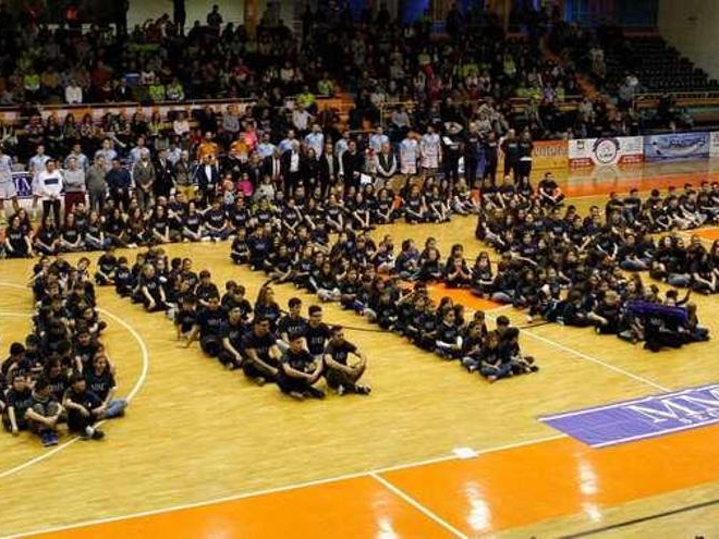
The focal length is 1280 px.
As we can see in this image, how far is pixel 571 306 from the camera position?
24799 mm

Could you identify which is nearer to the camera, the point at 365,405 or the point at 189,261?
the point at 365,405

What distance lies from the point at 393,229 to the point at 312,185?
11.7ft

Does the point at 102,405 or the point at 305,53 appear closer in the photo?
the point at 102,405

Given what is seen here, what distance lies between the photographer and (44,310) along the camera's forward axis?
2204 cm

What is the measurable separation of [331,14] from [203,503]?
3470 cm

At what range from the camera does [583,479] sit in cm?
1720

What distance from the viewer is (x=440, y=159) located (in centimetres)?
3914

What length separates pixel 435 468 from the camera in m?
17.6

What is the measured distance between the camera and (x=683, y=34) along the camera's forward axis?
55.9m

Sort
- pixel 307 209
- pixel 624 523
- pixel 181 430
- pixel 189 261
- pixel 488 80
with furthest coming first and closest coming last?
pixel 488 80
pixel 307 209
pixel 189 261
pixel 181 430
pixel 624 523

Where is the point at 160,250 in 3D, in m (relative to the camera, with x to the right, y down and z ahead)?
(-4.14, -0.39, 26.58)

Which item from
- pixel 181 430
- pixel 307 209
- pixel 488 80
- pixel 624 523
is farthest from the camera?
pixel 488 80

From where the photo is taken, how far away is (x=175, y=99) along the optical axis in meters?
40.6

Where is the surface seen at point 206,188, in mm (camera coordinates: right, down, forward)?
(-4162, -2192, 34733)

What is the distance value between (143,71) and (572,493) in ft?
91.6

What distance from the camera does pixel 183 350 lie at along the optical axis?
2308cm

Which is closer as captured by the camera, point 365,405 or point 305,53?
point 365,405

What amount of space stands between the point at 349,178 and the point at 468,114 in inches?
310

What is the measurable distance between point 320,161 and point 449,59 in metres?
12.4

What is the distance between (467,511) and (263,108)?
2527 cm

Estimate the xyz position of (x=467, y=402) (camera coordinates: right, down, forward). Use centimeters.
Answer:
(173, 212, 2035)

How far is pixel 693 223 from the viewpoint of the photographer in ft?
113
